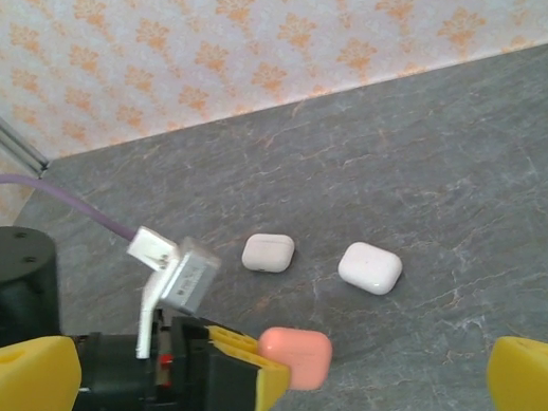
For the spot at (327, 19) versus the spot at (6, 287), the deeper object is the spot at (327, 19).
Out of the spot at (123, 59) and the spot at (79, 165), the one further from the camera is the spot at (79, 165).
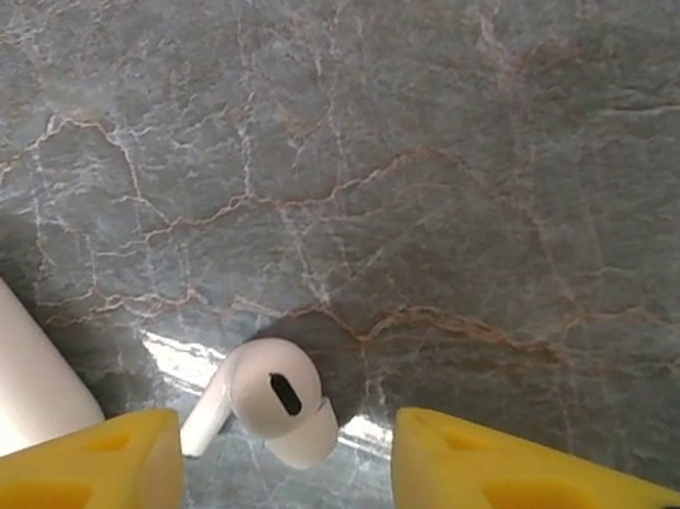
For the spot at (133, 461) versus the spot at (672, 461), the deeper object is the spot at (672, 461).
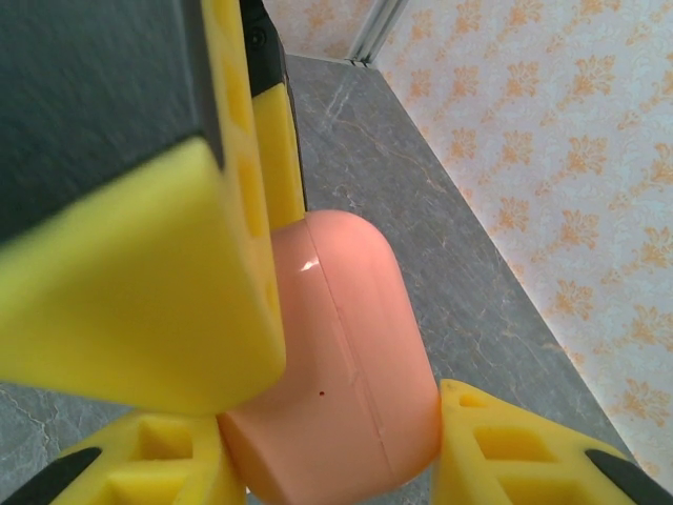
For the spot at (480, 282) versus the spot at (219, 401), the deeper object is the spot at (480, 282).
